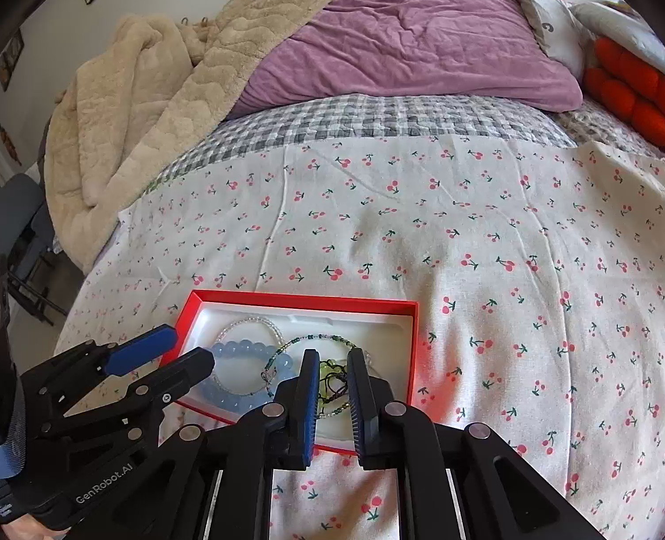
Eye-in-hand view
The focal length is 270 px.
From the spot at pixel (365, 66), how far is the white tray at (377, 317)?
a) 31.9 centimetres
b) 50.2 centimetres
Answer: b)
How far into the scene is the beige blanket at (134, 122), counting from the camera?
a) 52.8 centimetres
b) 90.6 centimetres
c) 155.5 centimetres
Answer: a)
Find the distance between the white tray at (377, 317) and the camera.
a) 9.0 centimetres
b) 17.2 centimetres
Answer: b)
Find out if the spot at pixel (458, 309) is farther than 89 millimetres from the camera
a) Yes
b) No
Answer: a)
